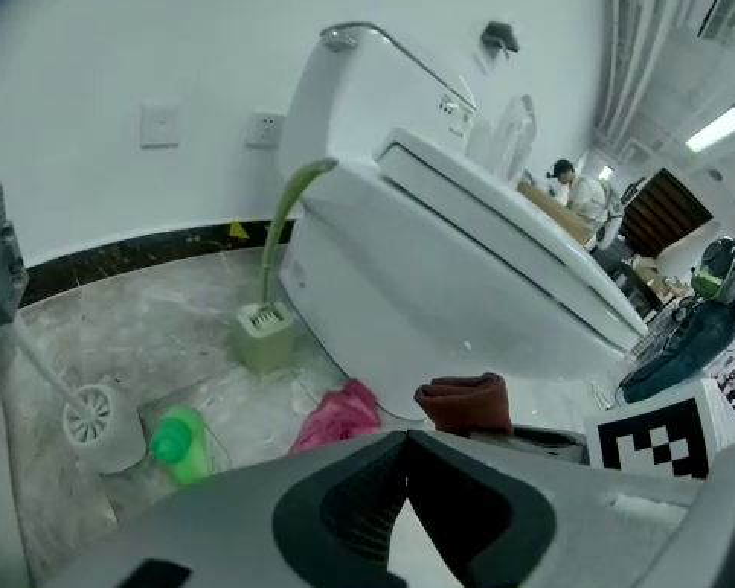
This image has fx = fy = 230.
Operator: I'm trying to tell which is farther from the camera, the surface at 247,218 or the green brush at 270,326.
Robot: The surface at 247,218.
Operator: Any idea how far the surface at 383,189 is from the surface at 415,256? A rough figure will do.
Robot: 9 centimetres.
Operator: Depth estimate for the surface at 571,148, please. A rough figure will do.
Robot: 224 centimetres.
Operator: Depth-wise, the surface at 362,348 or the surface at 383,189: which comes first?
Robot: The surface at 383,189.
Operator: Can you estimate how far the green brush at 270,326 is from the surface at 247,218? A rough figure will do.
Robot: 43 centimetres.
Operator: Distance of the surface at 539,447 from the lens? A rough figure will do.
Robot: 12 centimetres.
